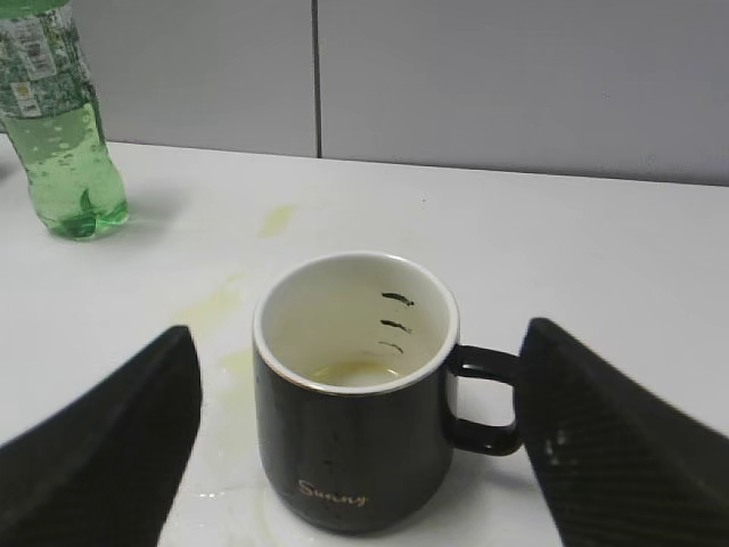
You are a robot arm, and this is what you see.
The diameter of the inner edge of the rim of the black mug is 3.0 inches.
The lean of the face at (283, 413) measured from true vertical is 6°.
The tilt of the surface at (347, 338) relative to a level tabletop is 89°.
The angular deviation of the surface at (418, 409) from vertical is 5°.
